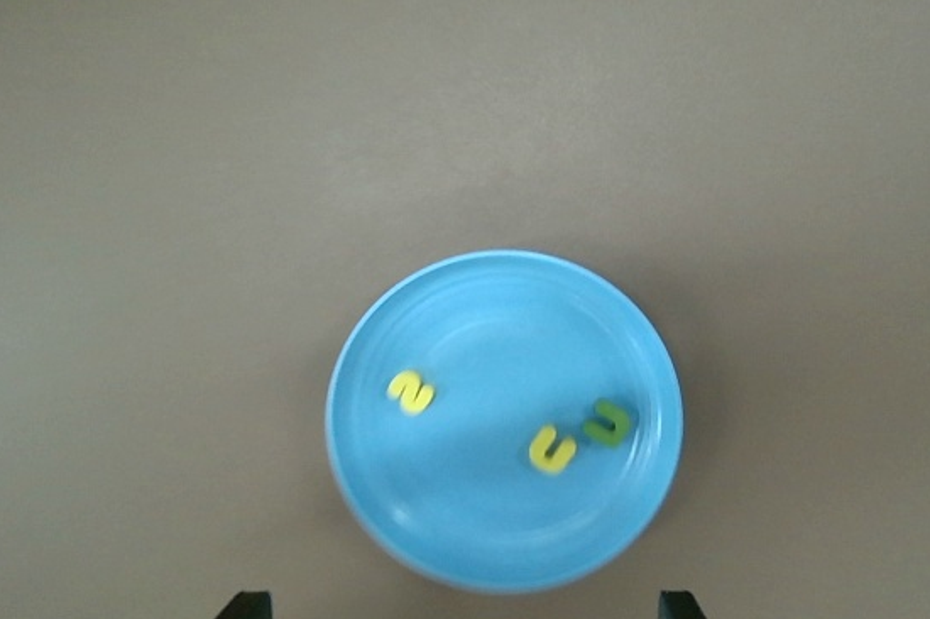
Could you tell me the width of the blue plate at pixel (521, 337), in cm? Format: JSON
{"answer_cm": 19.6}
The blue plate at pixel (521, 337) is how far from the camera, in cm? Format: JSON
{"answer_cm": 37.3}
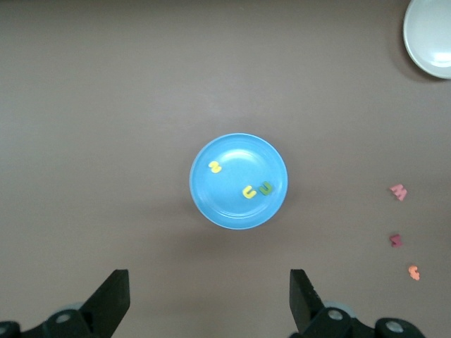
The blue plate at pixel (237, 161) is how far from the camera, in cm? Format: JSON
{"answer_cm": 56.9}
